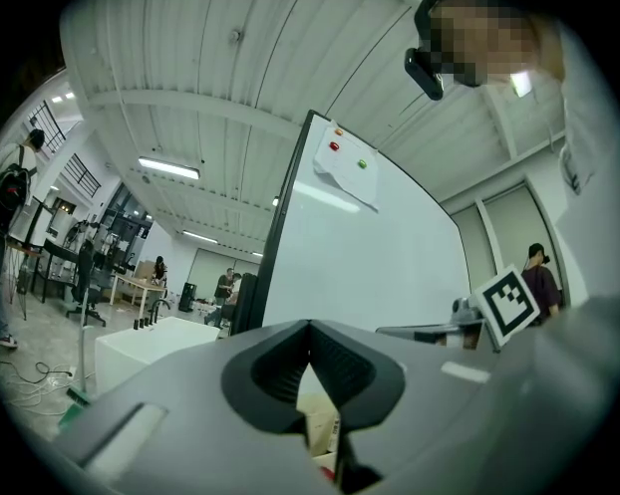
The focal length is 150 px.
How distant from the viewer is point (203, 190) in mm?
2533

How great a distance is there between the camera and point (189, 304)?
12.158 feet

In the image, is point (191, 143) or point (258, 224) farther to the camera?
point (258, 224)

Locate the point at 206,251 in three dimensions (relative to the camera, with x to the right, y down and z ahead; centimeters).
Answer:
(-292.4, 10.6, 378.5)

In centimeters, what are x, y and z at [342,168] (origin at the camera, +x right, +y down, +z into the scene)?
(8.3, -20.2, 35.6)

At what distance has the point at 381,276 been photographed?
305 mm

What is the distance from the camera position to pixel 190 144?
5.158 ft

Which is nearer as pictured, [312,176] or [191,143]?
[312,176]

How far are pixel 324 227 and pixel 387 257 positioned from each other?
0.175 m

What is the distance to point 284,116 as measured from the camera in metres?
1.296

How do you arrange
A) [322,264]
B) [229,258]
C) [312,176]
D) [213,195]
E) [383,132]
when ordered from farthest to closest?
[229,258], [213,195], [383,132], [312,176], [322,264]

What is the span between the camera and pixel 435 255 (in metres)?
0.464

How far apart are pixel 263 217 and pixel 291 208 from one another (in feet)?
9.679

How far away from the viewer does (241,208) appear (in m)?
2.827

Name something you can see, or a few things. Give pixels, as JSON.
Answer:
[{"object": "tray", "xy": [322, 432]}]

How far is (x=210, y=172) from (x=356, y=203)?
2.740 m

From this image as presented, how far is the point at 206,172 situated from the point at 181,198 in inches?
48.71

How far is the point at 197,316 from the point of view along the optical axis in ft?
12.138
